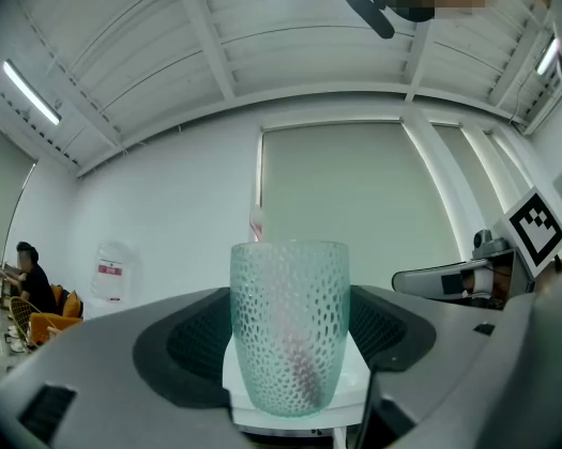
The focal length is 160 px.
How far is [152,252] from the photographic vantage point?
108.6cm

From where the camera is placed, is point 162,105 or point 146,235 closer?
point 146,235

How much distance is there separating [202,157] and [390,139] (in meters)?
1.794

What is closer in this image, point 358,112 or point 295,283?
point 295,283

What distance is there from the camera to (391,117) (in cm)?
126.6

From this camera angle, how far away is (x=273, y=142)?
1440 mm

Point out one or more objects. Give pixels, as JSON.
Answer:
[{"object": "tumbler", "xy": [290, 325]}]

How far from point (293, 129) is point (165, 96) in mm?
1507

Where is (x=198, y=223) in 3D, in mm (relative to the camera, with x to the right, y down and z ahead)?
(-580, 4, 1086)

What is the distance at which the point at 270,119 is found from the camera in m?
1.398

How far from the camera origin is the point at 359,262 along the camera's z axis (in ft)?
3.184

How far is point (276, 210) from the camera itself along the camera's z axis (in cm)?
119.6

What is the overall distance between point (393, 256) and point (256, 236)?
93.8 cm

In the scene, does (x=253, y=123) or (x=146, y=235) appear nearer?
(x=146, y=235)

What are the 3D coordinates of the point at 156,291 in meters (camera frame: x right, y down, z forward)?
(-0.883, 0.489, 0.978)

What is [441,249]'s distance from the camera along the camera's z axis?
0.864 metres

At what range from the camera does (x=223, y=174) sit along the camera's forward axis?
119.2 cm

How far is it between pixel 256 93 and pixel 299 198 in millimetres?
1090
